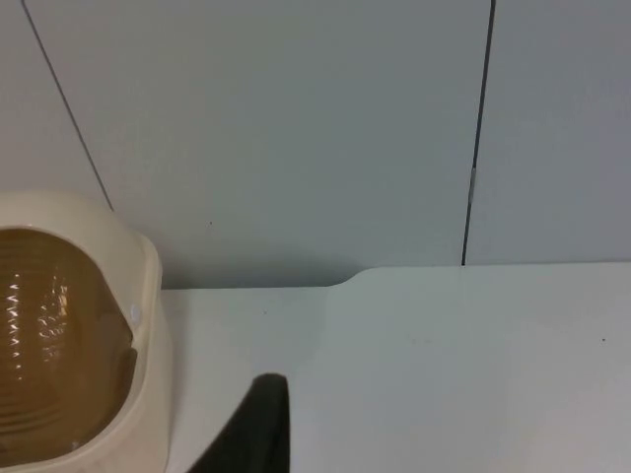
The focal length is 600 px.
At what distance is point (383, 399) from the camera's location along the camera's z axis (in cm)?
59.3

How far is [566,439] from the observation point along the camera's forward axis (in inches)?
21.48

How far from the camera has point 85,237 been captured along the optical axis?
47.3 centimetres

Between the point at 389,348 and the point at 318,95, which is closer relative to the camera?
the point at 318,95

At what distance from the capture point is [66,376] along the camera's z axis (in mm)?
441

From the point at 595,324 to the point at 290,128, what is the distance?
1.234 feet

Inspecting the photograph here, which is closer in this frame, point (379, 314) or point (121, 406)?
point (121, 406)

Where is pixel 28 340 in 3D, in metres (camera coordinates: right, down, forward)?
(-0.205, 0.062, 0.435)

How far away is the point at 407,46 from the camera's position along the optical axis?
512 mm

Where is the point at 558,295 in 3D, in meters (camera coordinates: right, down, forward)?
(0.269, 0.046, 0.668)

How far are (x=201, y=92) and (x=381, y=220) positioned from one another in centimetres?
23.6

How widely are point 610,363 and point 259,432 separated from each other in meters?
0.596

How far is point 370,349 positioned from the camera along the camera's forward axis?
0.639 metres

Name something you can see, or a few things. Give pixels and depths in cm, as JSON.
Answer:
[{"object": "grey partition wall", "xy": [295, 127], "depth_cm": 58.2}]

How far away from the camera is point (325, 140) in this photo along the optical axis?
1.938ft

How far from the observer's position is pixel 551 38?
49.7cm

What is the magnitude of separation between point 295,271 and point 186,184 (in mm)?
176

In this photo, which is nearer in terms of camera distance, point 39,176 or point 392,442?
point 392,442
